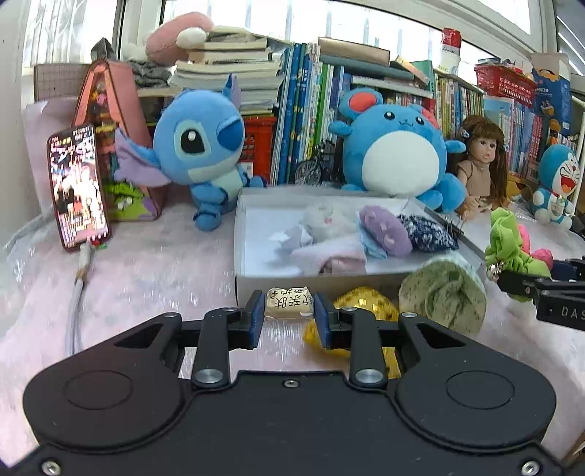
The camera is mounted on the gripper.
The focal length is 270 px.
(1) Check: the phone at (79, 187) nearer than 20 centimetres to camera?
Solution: Nope
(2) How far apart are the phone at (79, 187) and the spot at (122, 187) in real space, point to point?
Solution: 7.6 centimetres
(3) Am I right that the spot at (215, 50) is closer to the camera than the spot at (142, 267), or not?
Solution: Nope
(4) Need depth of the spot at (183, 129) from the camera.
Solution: 28.7 centimetres
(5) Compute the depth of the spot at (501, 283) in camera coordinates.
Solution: 16.8 centimetres
